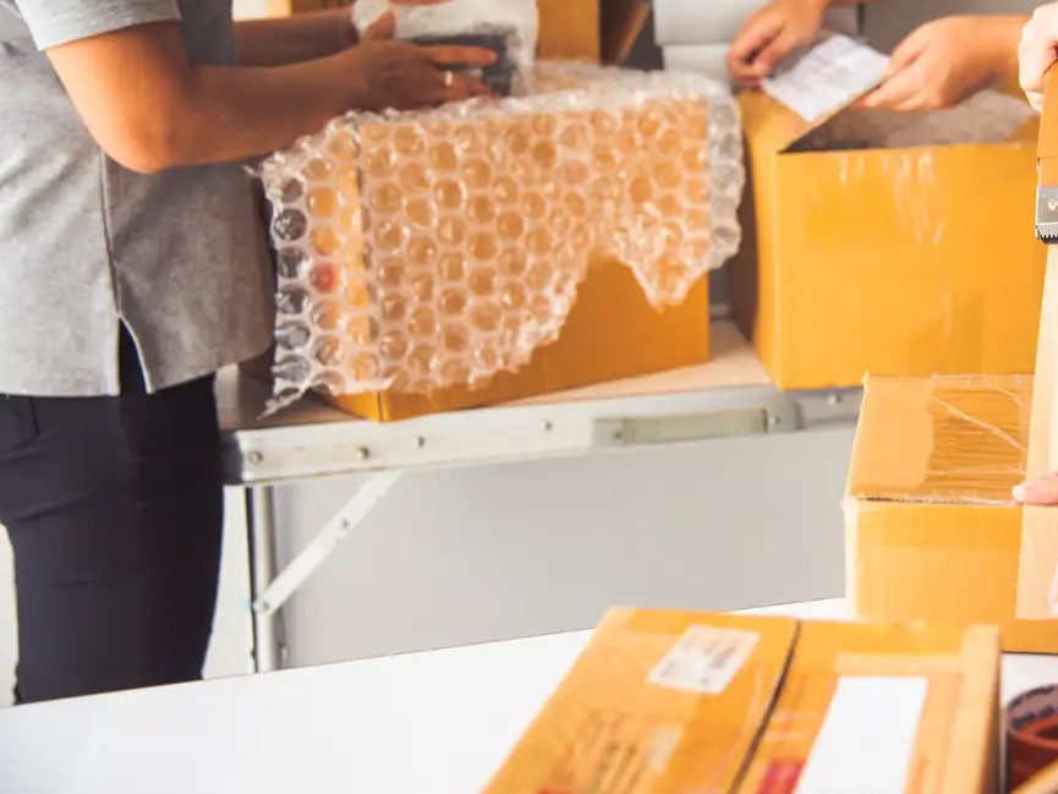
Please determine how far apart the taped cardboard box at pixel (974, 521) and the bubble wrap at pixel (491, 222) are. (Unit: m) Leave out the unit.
0.75

